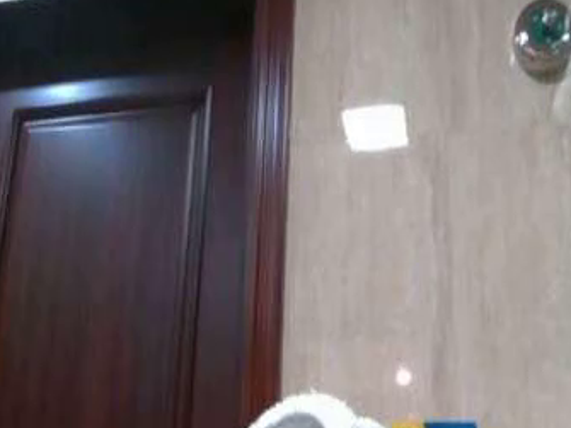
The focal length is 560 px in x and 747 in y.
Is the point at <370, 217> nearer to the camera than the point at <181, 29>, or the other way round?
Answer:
the point at <370, 217>
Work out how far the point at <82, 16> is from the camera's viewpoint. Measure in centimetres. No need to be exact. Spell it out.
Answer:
one hundred fifteen centimetres
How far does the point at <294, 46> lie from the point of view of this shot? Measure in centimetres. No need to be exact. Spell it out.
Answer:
ninety-nine centimetres
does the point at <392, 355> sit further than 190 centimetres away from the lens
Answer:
no
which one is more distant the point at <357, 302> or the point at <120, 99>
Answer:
the point at <120, 99>
